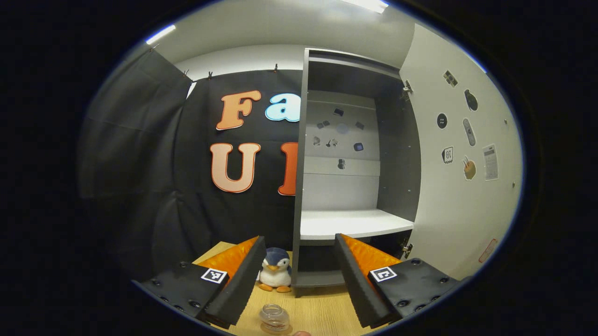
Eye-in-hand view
Which object lies further away from the lens, the spot at pixel (357, 163) or the spot at pixel (416, 168)?
spot at pixel (357, 163)
Distance between the spot at pixel (415, 231) and the spot at pixel (224, 248) please
In centimetres, please. A rough figure will do. Digits only.
87
Please report the distance between the lens and the spot at pixel (188, 188). In centimetres, please. A rough figure will do. Digits only.
73
